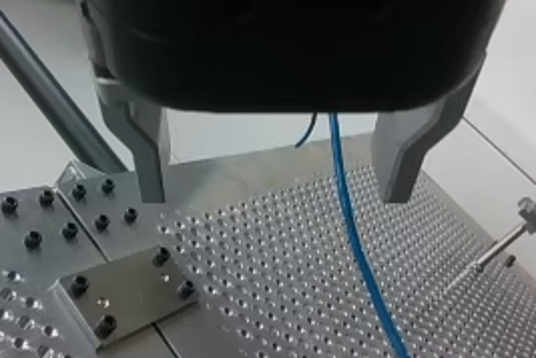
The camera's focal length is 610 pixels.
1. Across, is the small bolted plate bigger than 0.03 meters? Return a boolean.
true
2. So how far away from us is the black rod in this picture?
about 0.548 meters
